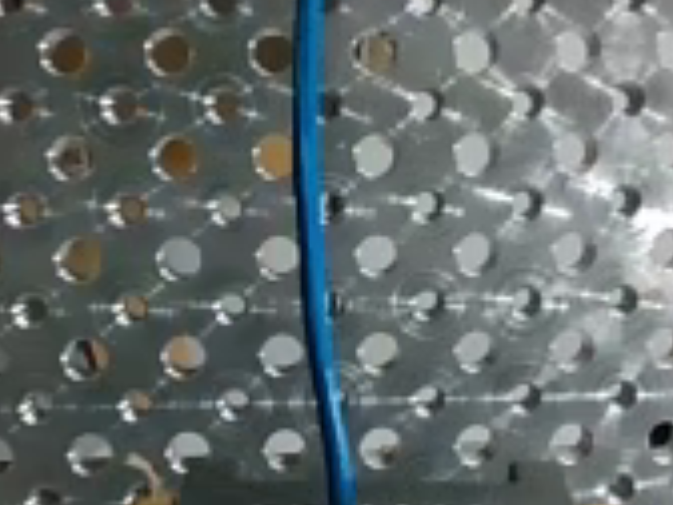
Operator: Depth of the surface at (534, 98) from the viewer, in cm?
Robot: Its depth is about 24.4 centimeters.
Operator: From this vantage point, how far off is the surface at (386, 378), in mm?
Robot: Around 246 millimeters.
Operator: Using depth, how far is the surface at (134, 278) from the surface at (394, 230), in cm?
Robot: Best guess: 5.3 centimeters.
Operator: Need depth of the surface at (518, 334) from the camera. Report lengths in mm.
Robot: The camera is 246 millimeters from the surface at (518, 334).
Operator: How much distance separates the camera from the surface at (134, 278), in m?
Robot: It's 0.243 meters away.
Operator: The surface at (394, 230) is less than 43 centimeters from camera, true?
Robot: yes
